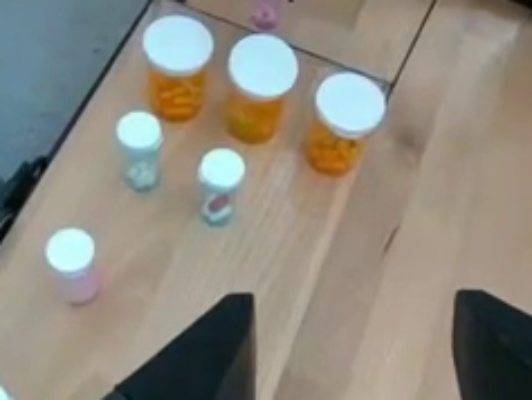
From the image, the width of the white cap at pixel (x=173, y=37) is estimated at 4 cm.
From the lens, the white cap at pixel (x=173, y=37) is about 48 cm away.
The image puts the small bottle at pixel (x=225, y=169) at a depth of 44 cm.
